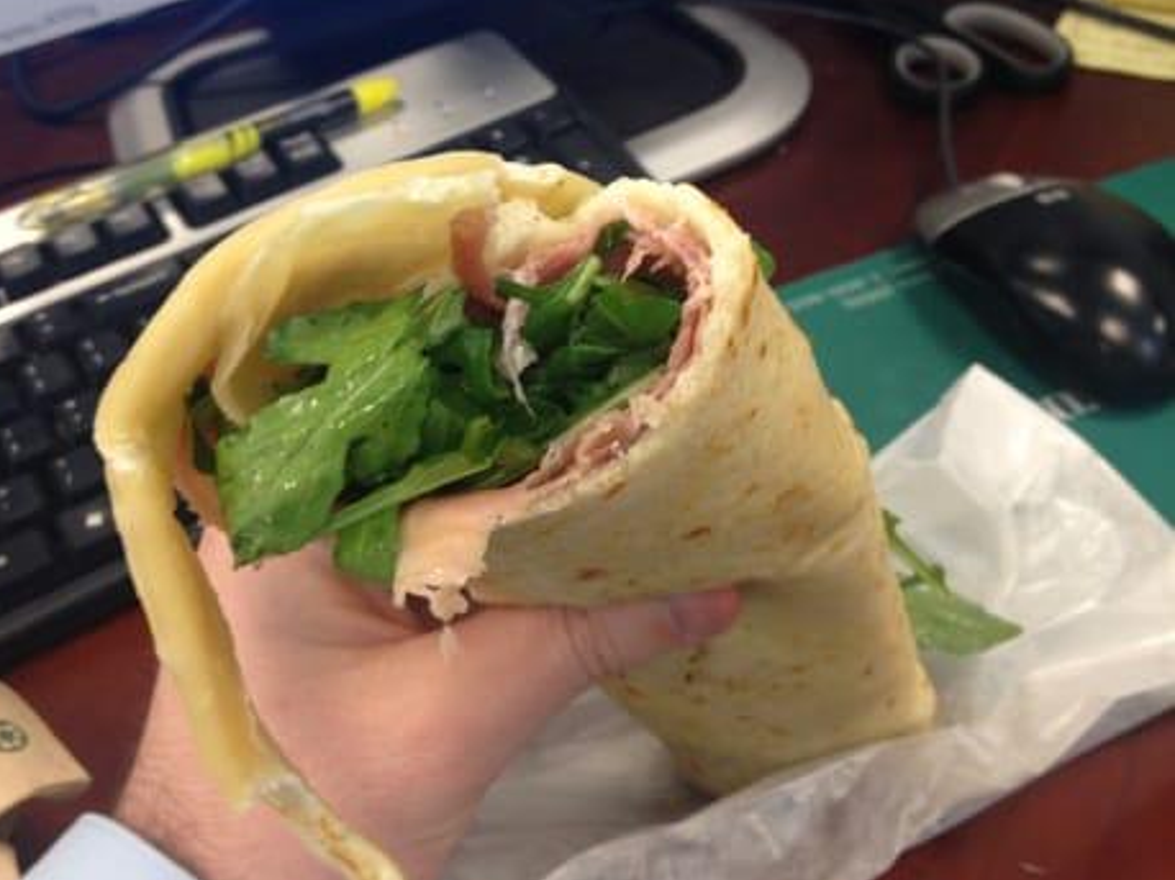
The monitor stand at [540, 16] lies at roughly 75 cm from the camera.
